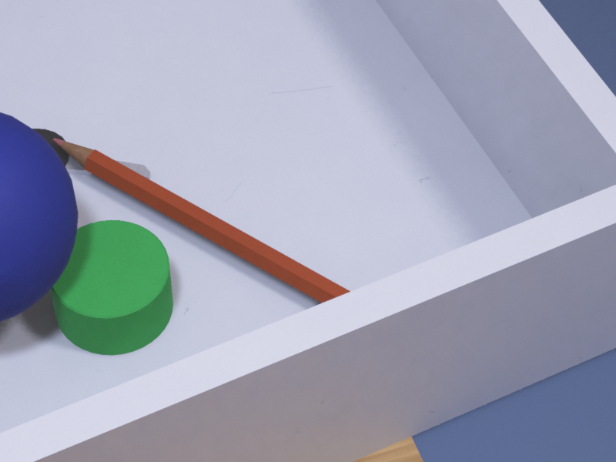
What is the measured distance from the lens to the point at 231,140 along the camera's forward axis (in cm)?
62.0

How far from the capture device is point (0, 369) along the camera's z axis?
0.562m

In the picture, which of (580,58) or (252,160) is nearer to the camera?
(580,58)

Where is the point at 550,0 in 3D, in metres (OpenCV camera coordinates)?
(0.093, -0.089, 0.669)

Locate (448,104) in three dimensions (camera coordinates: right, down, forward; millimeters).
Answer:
(51, -46, 631)

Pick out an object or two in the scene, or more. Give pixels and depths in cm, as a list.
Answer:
- pencil [205,223]: 58.4 cm

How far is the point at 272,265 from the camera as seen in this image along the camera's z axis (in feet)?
1.887

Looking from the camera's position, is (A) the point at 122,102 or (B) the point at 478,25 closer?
(B) the point at 478,25

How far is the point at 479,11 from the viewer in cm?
57.9

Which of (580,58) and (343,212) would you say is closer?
(580,58)

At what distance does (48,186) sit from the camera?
0.522m

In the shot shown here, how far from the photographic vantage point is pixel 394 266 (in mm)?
587

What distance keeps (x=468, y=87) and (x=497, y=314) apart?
120 millimetres

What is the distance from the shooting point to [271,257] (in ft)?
1.889

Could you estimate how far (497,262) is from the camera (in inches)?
19.66

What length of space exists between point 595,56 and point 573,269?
157mm

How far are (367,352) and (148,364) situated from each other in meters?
0.095

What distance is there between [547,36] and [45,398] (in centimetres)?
19.7
